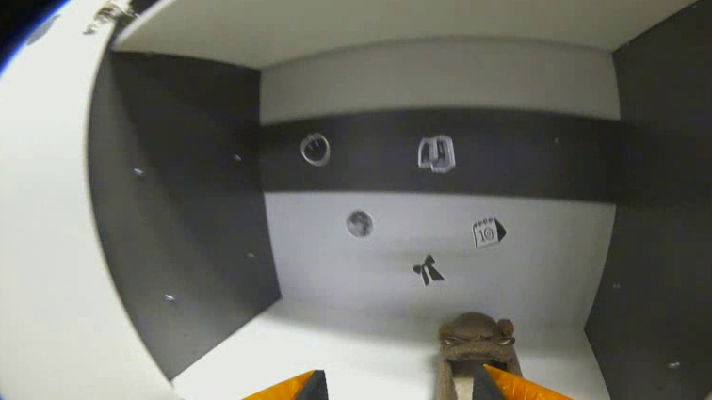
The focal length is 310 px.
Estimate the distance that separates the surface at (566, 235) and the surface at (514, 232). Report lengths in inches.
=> 2.8 in
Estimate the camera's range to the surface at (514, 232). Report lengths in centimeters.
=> 33.2 cm
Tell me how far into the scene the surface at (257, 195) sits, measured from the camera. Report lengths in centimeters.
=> 45.3 cm
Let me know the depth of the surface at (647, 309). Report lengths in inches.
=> 6.0 in
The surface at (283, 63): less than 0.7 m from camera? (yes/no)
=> yes
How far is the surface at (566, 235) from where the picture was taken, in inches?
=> 12.0 in
